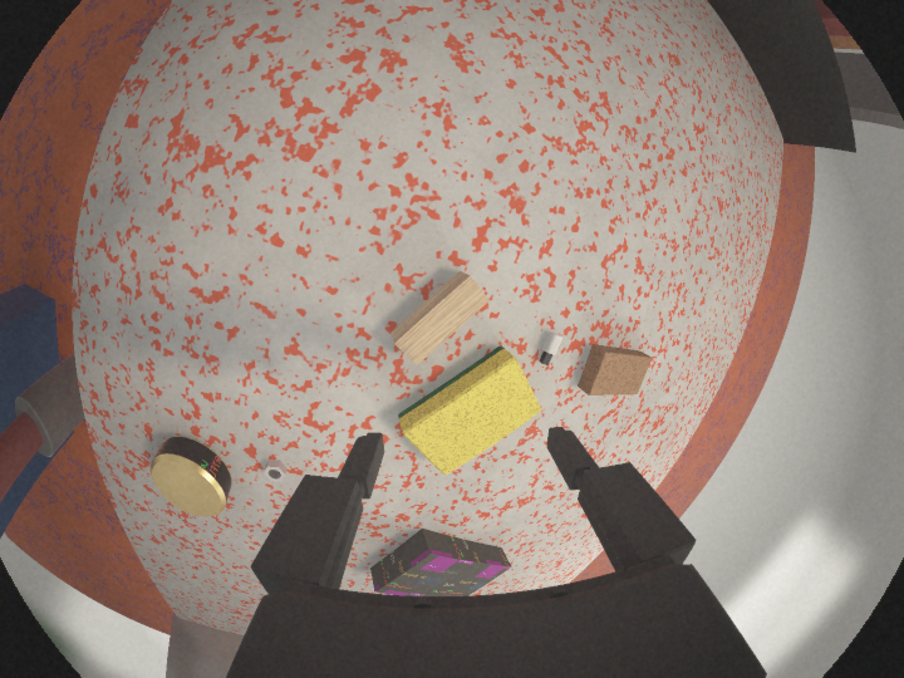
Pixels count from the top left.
From the fingertips, the distance to the nut located at <275, 473> comes to 0.211 m.
From the fingertips, the distance to the box located at <438, 566> comes to 0.278 m.
From the fingertips, the distance to the plug located at <550, 347> comes to 0.150 m.
From the fingertips, the distance to the can located at <191, 476> comes to 0.248 m.
